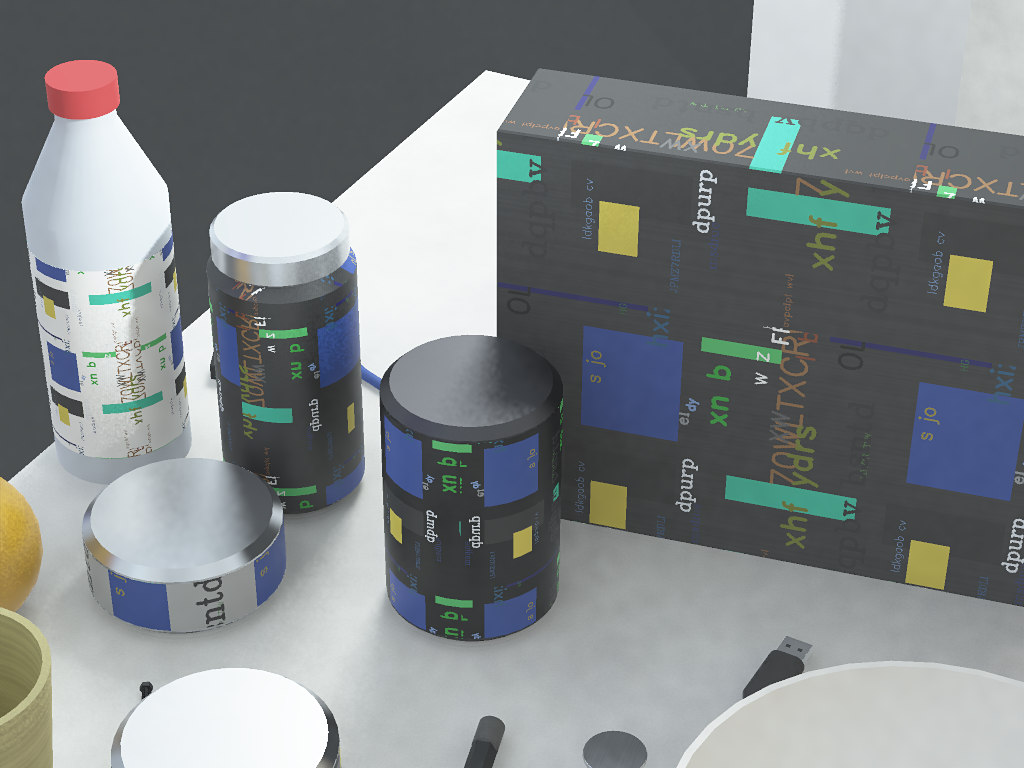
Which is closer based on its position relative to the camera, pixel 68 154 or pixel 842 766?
pixel 842 766

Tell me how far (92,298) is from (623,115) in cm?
24.4

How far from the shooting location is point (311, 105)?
9.035 ft

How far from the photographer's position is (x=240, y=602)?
35.85 inches

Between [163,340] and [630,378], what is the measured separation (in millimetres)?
211

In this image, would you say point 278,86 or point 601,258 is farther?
point 278,86

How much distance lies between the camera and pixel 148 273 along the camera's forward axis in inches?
37.27

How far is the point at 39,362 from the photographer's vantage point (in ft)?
7.444

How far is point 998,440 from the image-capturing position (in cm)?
88.7

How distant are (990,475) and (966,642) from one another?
72mm

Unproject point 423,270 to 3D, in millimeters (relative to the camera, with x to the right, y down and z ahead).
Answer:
(-47, -60, 1156)

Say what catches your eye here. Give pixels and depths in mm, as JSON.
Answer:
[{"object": "can", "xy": [471, 486], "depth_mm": 859}, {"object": "jar", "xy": [288, 346], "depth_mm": 923}]

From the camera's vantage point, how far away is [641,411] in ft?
3.059

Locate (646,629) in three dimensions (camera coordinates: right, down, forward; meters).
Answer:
(0.057, 0.103, 0.917)

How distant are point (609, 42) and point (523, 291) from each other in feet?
6.694

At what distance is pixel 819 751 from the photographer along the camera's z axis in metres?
0.818

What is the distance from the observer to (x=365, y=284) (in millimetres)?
1144

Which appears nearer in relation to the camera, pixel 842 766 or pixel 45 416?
pixel 842 766
